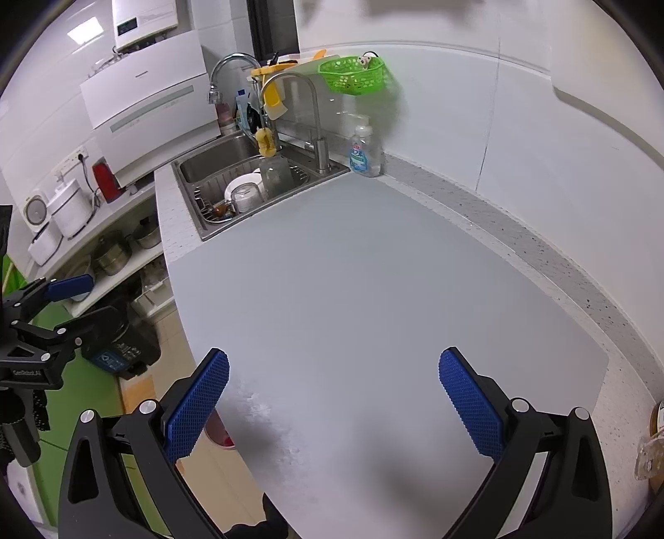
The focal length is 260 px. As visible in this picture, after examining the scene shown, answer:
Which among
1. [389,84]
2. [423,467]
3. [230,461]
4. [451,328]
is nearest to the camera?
[423,467]

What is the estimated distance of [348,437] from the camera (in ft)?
0.798

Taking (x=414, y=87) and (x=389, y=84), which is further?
(x=389, y=84)

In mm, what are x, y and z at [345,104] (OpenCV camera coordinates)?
(28, -470, 554)

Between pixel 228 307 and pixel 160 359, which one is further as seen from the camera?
pixel 160 359

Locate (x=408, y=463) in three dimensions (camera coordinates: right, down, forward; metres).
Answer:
(0.080, 0.197, 0.216)

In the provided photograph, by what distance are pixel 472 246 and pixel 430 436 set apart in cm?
32.9

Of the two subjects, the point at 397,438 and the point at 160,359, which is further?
the point at 160,359

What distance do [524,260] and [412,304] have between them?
25.7 cm

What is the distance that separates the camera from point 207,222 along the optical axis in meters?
0.530

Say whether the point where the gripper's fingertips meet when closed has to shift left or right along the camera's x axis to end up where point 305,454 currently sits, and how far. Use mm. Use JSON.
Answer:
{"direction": "left", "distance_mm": 33}

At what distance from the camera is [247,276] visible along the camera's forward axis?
1.325 feet

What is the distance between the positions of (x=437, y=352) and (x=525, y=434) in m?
0.264

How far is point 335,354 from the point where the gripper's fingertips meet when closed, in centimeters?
18.8

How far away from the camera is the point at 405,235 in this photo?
43.8cm

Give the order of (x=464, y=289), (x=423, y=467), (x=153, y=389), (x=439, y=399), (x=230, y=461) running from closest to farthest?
(x=423, y=467) → (x=439, y=399) → (x=464, y=289) → (x=230, y=461) → (x=153, y=389)

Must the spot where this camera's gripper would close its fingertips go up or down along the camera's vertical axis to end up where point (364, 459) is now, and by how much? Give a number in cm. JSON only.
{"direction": "down", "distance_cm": 15.5}

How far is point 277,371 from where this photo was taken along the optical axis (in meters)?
0.300

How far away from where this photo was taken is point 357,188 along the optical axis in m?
0.552

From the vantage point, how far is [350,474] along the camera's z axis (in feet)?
0.707

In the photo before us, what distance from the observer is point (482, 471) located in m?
0.193

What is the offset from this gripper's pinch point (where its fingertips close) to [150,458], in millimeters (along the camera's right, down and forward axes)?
(-50, 11, -87)

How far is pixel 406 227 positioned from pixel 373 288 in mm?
161

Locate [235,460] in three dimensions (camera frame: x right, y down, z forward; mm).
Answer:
(-434, 785, 856)

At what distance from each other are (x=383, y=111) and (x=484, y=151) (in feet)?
0.831

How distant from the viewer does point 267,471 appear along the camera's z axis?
219 mm

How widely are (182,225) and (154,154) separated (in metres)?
0.680
